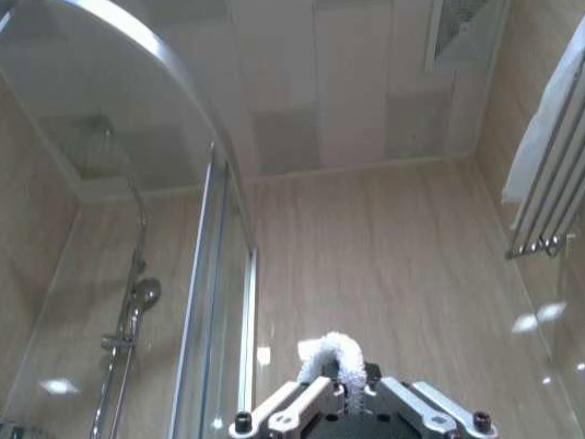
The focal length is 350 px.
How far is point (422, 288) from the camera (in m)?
1.370
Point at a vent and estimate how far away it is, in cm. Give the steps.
Pixel: (465, 21)
Edges: (430, 24), (497, 32)
Apparent span = √((497 − 430)² + (32 − 24)²) = 67 px
True span ≈ 26.4 cm
Depth = focal length × true span / apparent span = 350 × 26.4 / 67 = 137.9 cm
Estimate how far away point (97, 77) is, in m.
1.259
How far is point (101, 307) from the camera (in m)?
1.340
